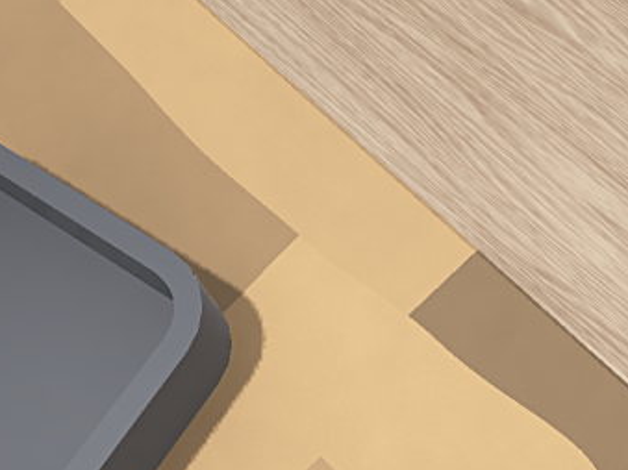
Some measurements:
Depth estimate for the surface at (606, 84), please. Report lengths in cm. The camera is 104cm from the surface at (606, 84).
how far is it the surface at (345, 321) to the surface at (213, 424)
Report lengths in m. Straight line: 0.05m.
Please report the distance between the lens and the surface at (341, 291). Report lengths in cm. 27cm, roughly.
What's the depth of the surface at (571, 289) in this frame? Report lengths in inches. Depth: 37in.
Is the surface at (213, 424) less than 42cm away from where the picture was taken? yep
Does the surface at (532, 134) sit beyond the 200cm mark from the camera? nope
